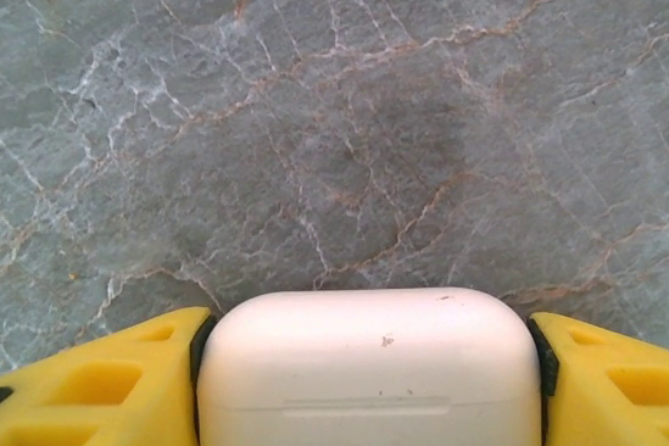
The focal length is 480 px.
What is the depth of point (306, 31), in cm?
9.6
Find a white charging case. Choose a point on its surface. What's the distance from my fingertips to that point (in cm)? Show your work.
Where the fingertips would meet: at (377, 337), depth ~ 9.3 cm
White charging case: at (368, 372), depth ~ 7.0 cm
Ahead = object depth - fingertip depth = 7.0 - 9.3 = -2.3 cm
Right of the fingertips ~ -0.1 cm
Down from the fingertips ~ -0.4 cm
Straight-line distance = sqrt(ahead**2 + right**2 + down**2) = sqrt((-2.3)**2 + (-0.1)**2 + (-0.4)**2) = 2.3 cm
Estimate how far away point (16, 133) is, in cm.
9.8
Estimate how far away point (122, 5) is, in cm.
9.7
